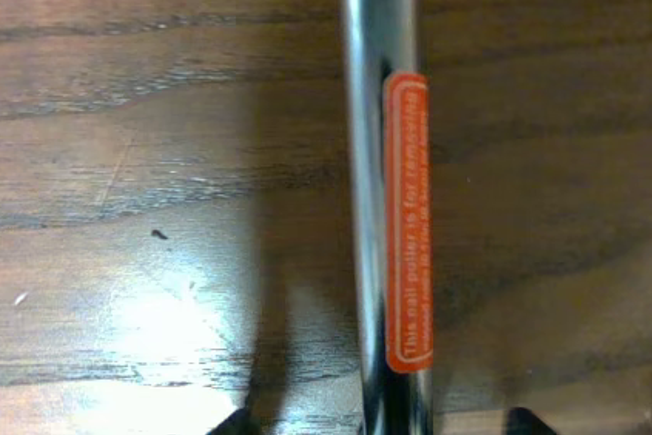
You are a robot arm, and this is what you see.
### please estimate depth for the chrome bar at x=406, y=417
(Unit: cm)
Approximately 6.7 cm.

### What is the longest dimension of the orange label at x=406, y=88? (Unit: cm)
Approximately 3.7 cm.

